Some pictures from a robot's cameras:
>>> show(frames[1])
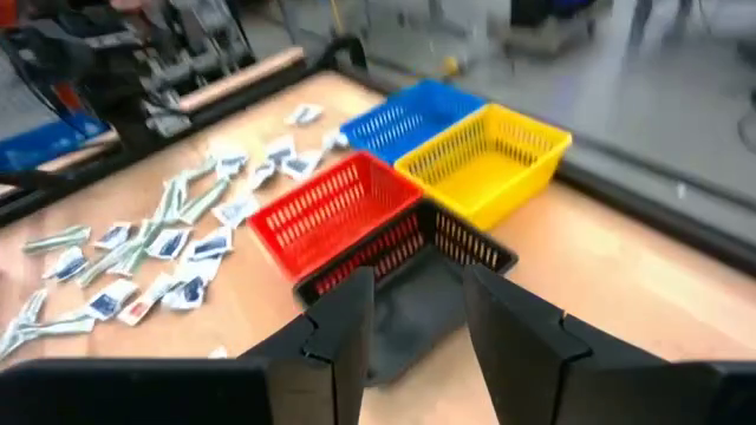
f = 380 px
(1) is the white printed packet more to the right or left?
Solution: left
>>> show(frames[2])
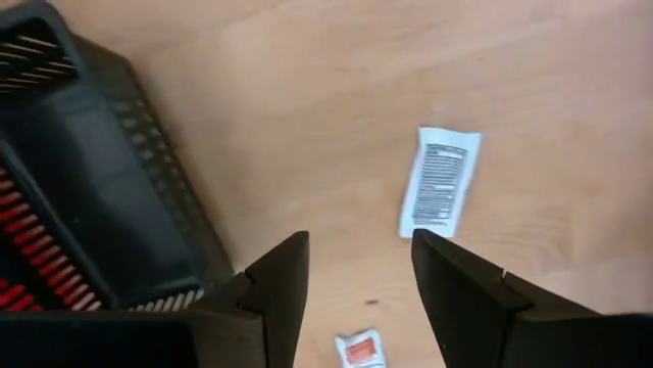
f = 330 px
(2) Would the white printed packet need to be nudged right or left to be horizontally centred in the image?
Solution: left
